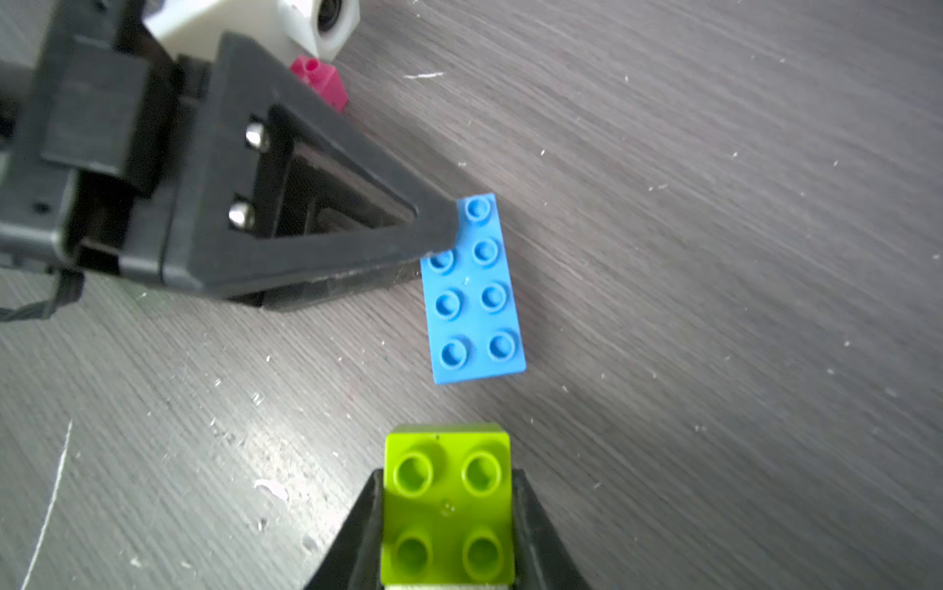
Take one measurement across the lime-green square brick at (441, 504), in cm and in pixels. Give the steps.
Real size ≈ 3.2 cm
Opposite edges: (384, 504), (511, 504)
Apparent size = 511 − 384 = 127 px
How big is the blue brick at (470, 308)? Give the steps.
Real size ≈ 5.0 cm
Opposite edges: (458, 231), (481, 378)
Apparent size = √((481 − 458)² + (378 − 231)²) = 149 px
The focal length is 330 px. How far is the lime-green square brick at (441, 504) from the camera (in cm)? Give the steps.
Depth = focal length × real size ÷ apparent size = 330 × 3.2 ÷ 127 = 8.3 cm
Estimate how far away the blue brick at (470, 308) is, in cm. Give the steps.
Depth = focal length × real size ÷ apparent size = 330 × 5.0 ÷ 149 = 11.1 cm
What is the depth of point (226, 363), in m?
0.159
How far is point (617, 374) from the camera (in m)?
0.141
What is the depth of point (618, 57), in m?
0.181
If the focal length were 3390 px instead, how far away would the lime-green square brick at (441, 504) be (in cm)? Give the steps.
Depth = focal length × real size ÷ apparent size = 3390 × 3.2 ÷ 127 = 85.4 cm
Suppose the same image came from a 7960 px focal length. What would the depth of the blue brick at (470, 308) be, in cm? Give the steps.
Depth = focal length × real size ÷ apparent size = 7960 × 5.0 ÷ 149 = 267.1 cm
